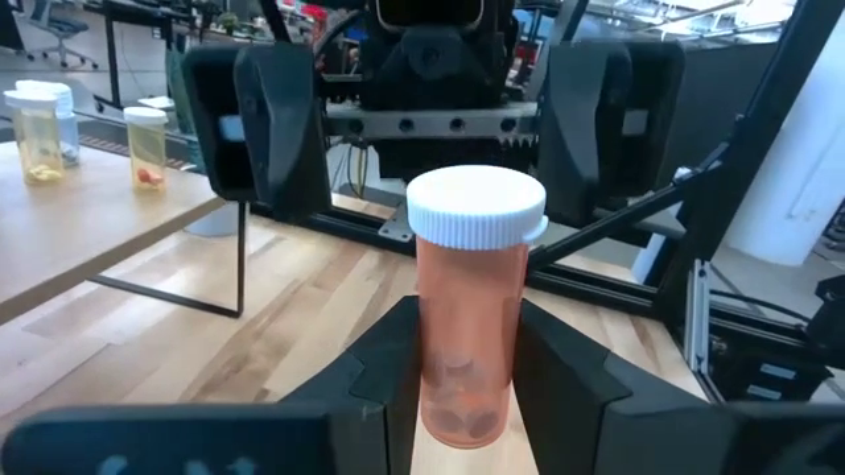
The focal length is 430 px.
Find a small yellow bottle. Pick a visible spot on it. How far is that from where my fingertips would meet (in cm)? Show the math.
Where the fingertips would meet: pixel (465, 316), depth ≈ 11.0 cm
Small yellow bottle: pixel (145, 119), depth ≈ 31.3 cm
Forward = object depth − fingertip depth = 31.3 − 11.0 = 20.3 cm
Right of the fingertips ≈ -21.7 cm
Down from the fingertips ≈ -11.0 cm
Distance = √(forward² + right² + down²) = √(20.3² + (-21.7)² + (-11.0)²) = 31.7 cm
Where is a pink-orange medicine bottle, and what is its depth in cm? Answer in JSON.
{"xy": [477, 219], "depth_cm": 6.8}
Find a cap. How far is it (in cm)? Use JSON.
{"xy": [21, 99], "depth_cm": 28.7}
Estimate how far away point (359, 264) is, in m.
0.595
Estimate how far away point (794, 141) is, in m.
2.941
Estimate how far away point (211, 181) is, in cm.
17.2
